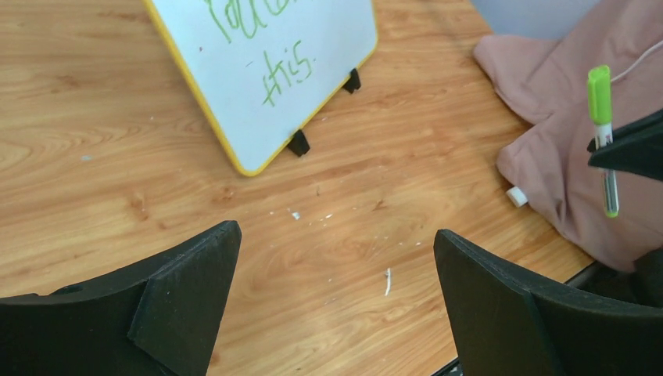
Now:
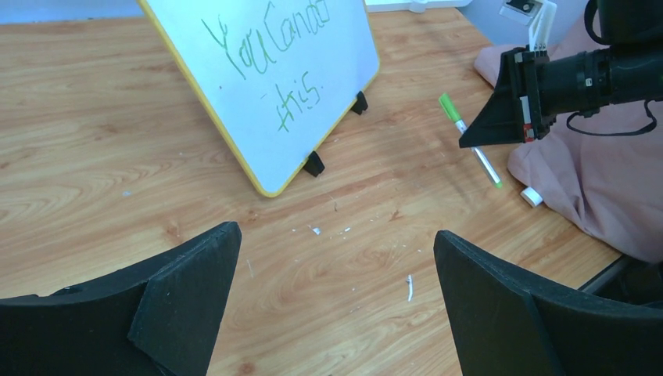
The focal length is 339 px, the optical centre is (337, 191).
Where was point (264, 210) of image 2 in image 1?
[241, 188]
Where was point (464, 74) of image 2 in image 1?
[462, 61]
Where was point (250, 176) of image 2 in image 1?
[228, 152]
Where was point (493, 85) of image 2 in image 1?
[490, 76]
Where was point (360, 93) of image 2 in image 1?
[354, 70]
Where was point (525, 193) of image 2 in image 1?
[511, 193]
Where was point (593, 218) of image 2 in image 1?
[573, 223]
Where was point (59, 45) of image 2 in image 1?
out of view
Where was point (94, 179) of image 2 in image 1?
[47, 138]
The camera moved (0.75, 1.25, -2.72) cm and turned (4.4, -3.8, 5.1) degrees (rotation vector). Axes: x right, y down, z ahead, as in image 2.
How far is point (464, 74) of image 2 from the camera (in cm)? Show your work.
Same point in image 1: (462, 61)
Lens distortion: small
Without the rotation = (462, 61) rotated by (-4.4, 3.8, -5.1) degrees = (473, 76)
Parallax in x = 473 - 464 = 9 px, too small to triangulate
Estimated depth ≈ 70.4 cm
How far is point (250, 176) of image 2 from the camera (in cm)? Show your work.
Same point in image 1: (228, 152)
Lens distortion: small
Without the rotation = (228, 152) rotated by (-4.4, 3.8, -5.1) degrees = (251, 187)
Parallax in y = 187 - 176 = 11 px
Pixels from centre = 187 - 191 = -4 px
Depth = (focal length * move down - pixels from centre * move ahead) / parallax = (339 * 1.25 - (-4) * (-2.72)) / 11 = (423.75 - 10.88) / 11 = 412.87 / 11 = 37.5 cm
